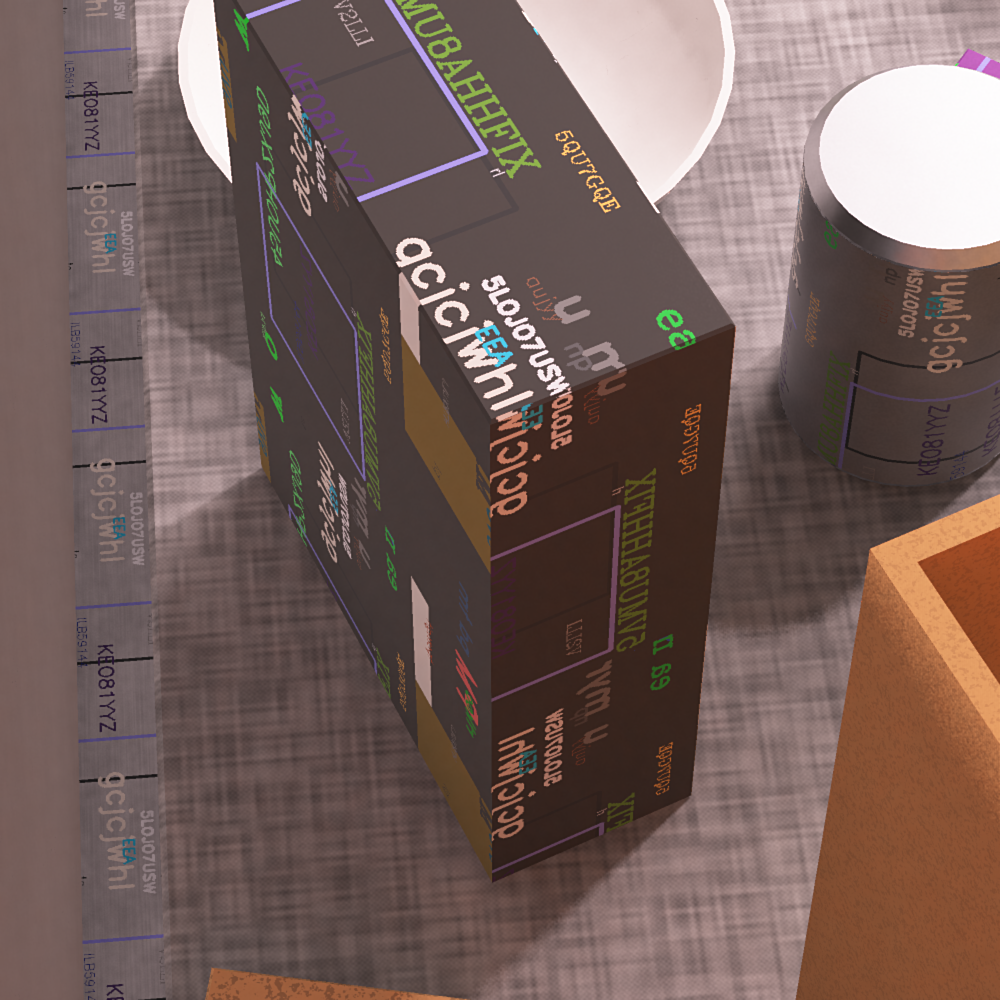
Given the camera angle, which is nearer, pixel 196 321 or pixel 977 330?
pixel 977 330

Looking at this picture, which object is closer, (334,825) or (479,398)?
(479,398)

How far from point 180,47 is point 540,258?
0.301m

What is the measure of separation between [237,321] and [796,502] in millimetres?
181

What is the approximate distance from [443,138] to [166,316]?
25.9 cm

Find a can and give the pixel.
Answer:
(898, 279)

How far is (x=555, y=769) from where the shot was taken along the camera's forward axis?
2.843 feet

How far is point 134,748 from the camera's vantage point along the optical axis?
2.018m

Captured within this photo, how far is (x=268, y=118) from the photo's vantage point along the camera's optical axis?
0.808 meters

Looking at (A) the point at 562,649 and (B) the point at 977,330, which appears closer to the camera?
(A) the point at 562,649

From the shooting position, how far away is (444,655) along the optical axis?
2.792 feet

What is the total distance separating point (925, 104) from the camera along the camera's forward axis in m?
0.916

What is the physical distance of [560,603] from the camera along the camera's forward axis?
80.1 cm

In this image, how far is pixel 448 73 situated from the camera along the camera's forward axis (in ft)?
2.569

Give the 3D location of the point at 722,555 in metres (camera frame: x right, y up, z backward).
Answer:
(0.065, -0.016, -0.963)

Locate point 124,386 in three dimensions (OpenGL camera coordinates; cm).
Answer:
(-24.7, 7.5, -217.4)

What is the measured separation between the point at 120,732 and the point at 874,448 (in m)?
1.129

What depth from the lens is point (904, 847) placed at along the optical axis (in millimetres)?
751
